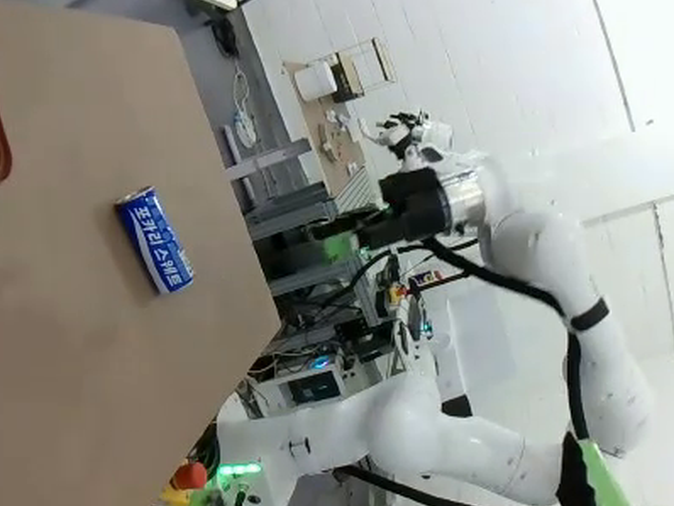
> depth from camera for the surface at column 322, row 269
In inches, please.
107.2
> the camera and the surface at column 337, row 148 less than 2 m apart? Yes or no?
No
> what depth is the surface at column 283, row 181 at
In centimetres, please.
390.4
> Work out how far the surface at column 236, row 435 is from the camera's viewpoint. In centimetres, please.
101.8
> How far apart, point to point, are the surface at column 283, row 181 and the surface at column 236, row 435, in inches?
117.8
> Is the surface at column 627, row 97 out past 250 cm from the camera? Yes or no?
Yes
